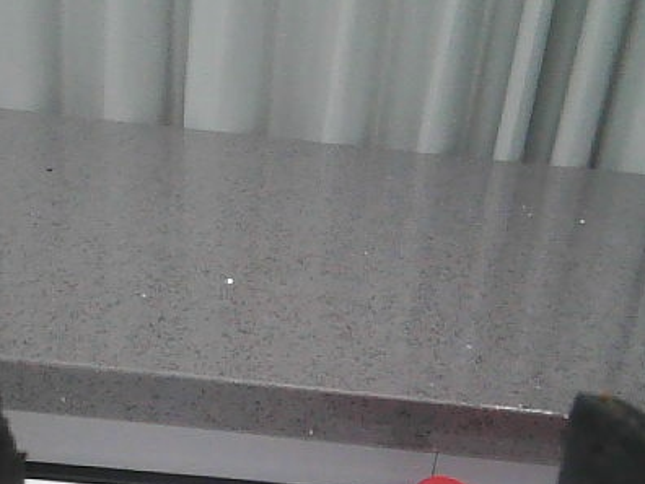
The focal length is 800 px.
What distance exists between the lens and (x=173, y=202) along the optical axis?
822 mm

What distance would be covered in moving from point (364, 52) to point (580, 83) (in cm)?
28.4

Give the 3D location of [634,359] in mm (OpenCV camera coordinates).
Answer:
(234, 88, 608)

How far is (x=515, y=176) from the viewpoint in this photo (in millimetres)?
1029

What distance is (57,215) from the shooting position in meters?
0.759

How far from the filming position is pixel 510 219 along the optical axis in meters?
0.878

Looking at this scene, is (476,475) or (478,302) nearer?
(476,475)

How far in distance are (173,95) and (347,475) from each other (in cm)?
67.4

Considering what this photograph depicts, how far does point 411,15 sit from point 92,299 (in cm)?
58.4

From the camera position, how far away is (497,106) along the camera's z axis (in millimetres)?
1042

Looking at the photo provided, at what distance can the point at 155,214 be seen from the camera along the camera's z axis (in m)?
0.784

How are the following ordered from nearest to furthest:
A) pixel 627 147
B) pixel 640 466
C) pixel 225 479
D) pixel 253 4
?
pixel 640 466 → pixel 225 479 → pixel 253 4 → pixel 627 147

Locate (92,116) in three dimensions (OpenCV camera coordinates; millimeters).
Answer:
(-313, -170, 1083)

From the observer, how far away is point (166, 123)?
1.096 metres

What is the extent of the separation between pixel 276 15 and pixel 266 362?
1.974 feet

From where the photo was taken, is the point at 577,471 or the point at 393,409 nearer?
the point at 577,471

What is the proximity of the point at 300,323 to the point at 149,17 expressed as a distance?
0.585 m

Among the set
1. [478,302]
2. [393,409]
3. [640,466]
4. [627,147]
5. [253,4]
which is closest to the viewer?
[640,466]

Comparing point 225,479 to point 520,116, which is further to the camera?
point 520,116

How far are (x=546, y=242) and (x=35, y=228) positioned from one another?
499 millimetres

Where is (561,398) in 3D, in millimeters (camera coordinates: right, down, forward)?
(162, 106, 548)

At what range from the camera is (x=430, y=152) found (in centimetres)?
105.2

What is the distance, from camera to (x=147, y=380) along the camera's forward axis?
1.727 ft
